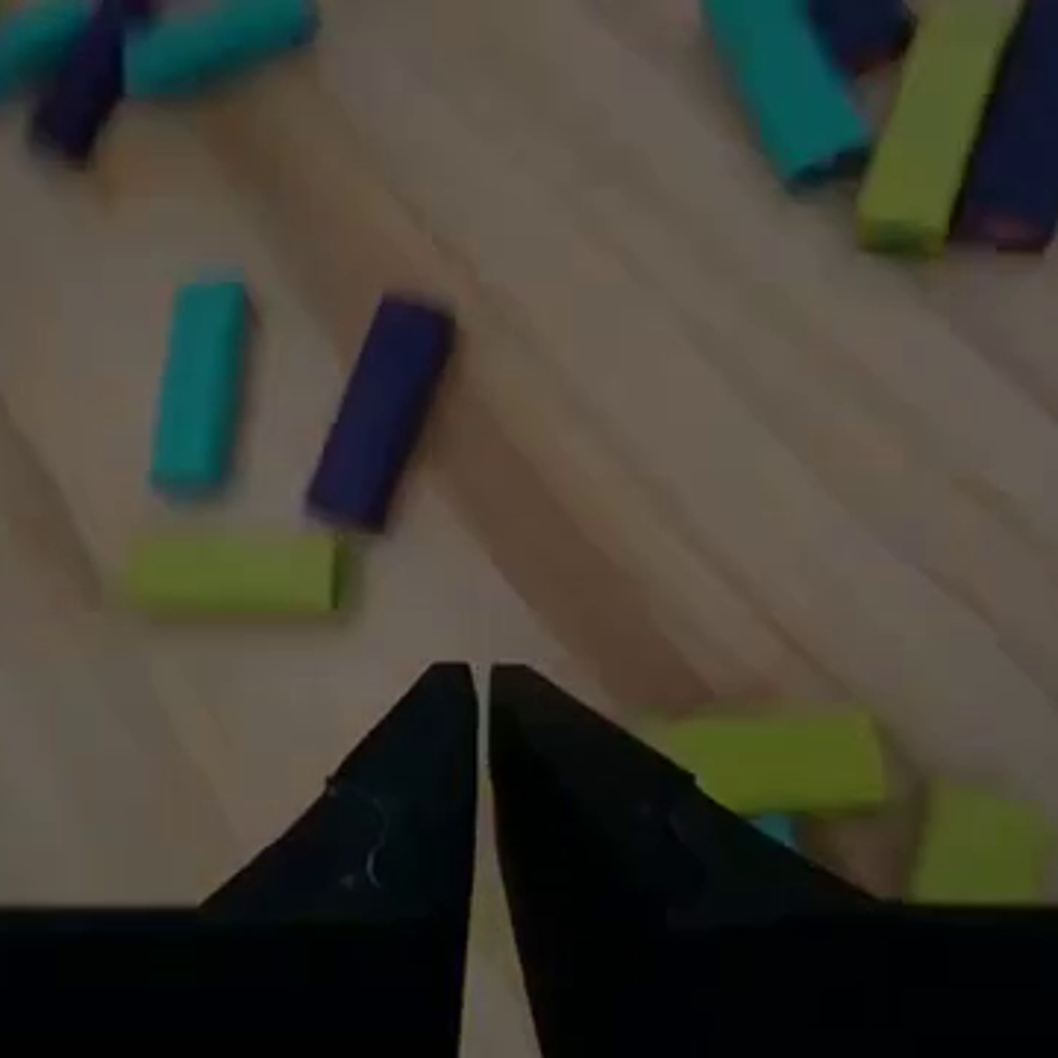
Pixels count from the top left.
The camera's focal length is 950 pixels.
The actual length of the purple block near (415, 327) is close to 75 mm.
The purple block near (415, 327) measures 25 mm across.
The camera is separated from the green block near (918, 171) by 262 mm.
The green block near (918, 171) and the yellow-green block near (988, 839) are 177 mm apart.
